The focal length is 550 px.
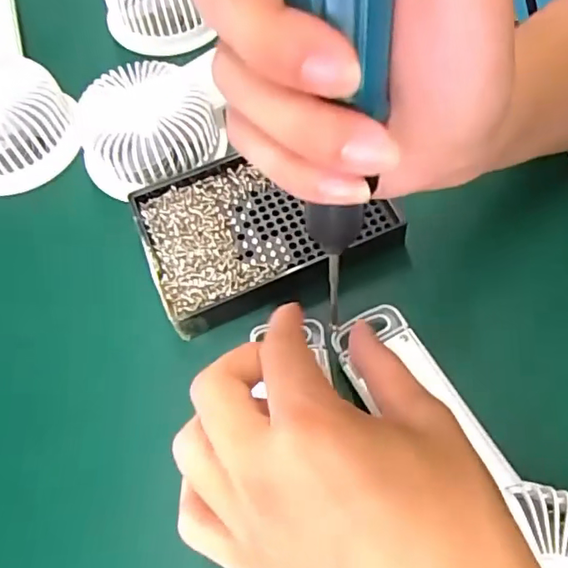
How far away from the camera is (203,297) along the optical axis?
0.296m

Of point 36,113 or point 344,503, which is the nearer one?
point 344,503

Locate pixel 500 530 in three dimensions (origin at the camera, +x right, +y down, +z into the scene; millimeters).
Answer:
(66, 75, 165)

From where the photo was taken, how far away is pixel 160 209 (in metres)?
0.326

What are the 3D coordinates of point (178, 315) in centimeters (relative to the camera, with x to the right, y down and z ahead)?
(-5.6, 1.7, 29.5)

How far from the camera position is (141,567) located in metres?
0.470

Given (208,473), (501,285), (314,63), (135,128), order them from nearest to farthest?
(314,63)
(208,473)
(501,285)
(135,128)

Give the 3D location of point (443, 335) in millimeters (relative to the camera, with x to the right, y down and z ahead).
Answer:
(89, 29, 304)

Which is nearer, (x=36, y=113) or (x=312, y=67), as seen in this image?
(x=312, y=67)

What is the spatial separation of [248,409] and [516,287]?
7.49 inches

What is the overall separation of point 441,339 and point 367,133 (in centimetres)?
17.9

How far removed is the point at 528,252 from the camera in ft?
1.026

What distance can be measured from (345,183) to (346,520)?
0.100 meters

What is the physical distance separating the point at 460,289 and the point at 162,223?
17.6 centimetres

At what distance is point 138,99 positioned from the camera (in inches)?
13.61

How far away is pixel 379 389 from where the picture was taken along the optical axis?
21.0 cm

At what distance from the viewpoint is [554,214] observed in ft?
1.026

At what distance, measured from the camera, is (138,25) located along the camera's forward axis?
401 millimetres

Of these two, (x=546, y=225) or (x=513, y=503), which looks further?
(x=546, y=225)

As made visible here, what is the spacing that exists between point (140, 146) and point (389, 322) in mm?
183

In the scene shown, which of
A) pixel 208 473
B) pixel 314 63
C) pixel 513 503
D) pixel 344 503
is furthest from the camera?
pixel 513 503

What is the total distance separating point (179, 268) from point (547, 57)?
208 millimetres

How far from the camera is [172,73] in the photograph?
351mm
